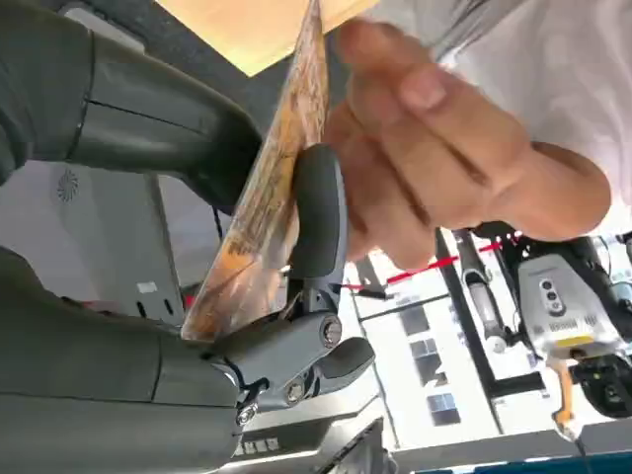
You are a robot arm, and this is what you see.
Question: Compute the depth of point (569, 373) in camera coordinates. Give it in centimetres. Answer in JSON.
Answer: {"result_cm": 162.1}

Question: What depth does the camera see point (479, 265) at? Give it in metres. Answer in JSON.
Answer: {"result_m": 1.900}

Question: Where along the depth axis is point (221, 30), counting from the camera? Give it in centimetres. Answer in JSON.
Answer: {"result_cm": 47.7}

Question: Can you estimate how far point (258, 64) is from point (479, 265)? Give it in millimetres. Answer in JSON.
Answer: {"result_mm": 1595}

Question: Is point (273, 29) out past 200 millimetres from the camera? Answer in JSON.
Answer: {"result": true}

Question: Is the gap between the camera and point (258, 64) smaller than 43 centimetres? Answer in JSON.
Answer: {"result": false}

